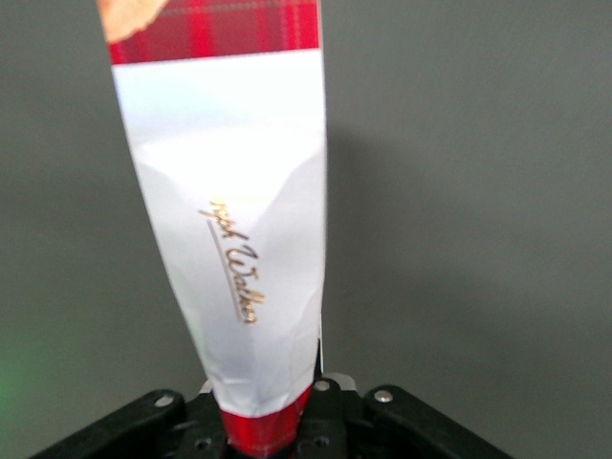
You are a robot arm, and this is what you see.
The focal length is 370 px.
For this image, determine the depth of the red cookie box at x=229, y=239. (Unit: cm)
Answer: 6.7
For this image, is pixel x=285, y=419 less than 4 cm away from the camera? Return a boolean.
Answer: false
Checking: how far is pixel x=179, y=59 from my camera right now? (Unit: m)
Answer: 0.057
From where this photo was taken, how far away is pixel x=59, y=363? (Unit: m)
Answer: 0.272
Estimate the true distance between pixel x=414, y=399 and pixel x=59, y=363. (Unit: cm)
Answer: 27.4
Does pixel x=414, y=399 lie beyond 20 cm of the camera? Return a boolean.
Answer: false
